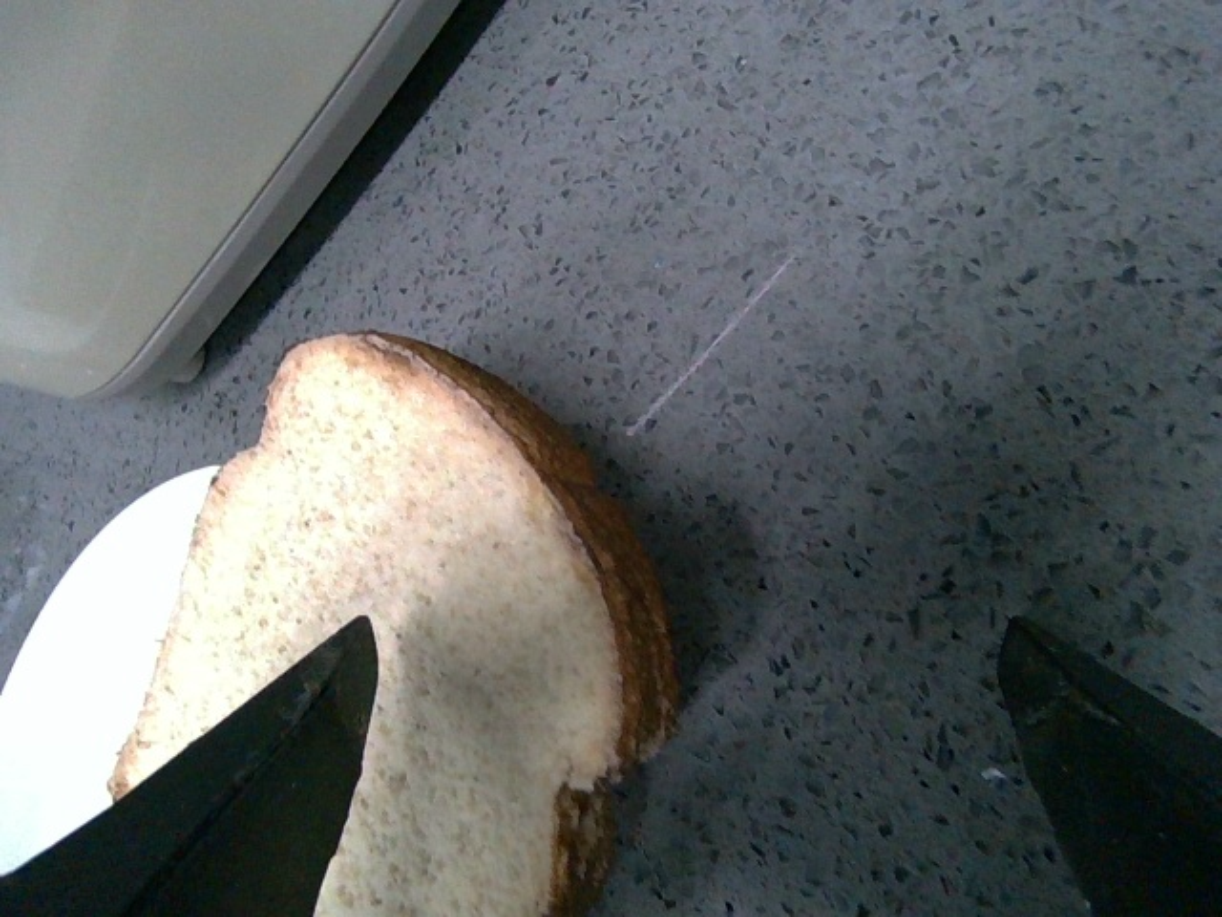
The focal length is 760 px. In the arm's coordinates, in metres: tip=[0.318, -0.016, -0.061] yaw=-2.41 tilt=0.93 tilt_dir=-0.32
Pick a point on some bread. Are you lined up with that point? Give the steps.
Bread: pixel (422, 575)
Spot straight below the gripper: (671, 638)
Offset right in the picture ~ -0.034 m
Offset up in the picture ~ 0.008 m
Picture right, in the arm's axes = (cos(yaw), sin(yaw)) = (cos(-2.41), sin(-2.41)) = (-0.744, -0.668)
Picture up, in the arm's axes = (-sin(yaw), cos(yaw)) = (0.668, -0.744)
Move = offset right * picture right + offset up * picture up = -0.034 * (-0.744, -0.668) + 0.008 * (0.668, -0.744) = (0.031, 0.017) m
New position = tip + move = (0.318, -0.016) + (0.031, 0.017) = (0.349, 0.001) m
Length of the move = sqrt(0.031**2 + 0.017**2) = 0.035 m
Lined up (within 0.02 m)? 0.035 >= 0.02, so no
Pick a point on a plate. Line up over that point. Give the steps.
Plate: pixel (86, 652)
Spot straight below the gripper: (671, 638)
Offset right in the picture ~ -0.183 m
Offset up in the picture ~ -0.005 m
Picture right, in the arm's axes = (cos(yaw), sin(yaw)) = (cos(-2.41), sin(-2.41)) = (-0.744, -0.668)
Picture up, in the arm's axes = (-sin(yaw), cos(yaw)) = (0.668, -0.744)
Move = offset right * picture right + offset up * picture up = -0.183 * (-0.744, -0.668) + (-0.005) * (0.668, -0.744) = (0.133, 0.126) m
New position = tip + move = (0.318, -0.016) + (0.133, 0.126) = (0.451, 0.110) m
Length of the move = sqrt(0.133**2 + 0.126**2) = 0.183 m
Lined up already (within 0.02 m)? 0.183 >= 0.02, so no
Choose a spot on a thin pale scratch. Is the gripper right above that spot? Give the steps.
Thin pale scratch: pixel (707, 352)
Spot straight below the gripper: (671, 638)
Offset right in the picture ~ -0.005 m, ignoring height (the point only appears right of the landing spot because of the viewpoint)
Offset up in the picture ~ 0.049 m
Picture right, in the arm's axes = (cos(yaw), sin(yaw)) = (cos(-2.41), sin(-2.41)) = (-0.744, -0.668)
Picture up, in the arm's axes = (-sin(yaw), cos(yaw)) = (0.668, -0.744)
Move = offset right * picture right + offset up * picture up = -0.005 * (-0.744, -0.668) + 0.049 * (0.668, -0.744) = (0.036, -0.033) m
New position = tip + move = (0.318, -0.016) + (0.036, -0.033) = (0.354, -0.049) m
Length of the move = sqrt(0.036**2 + (-0.033)**2) = 0.049 m
Lined up (within 0.02 m)? 0.049 >= 0.02, so no
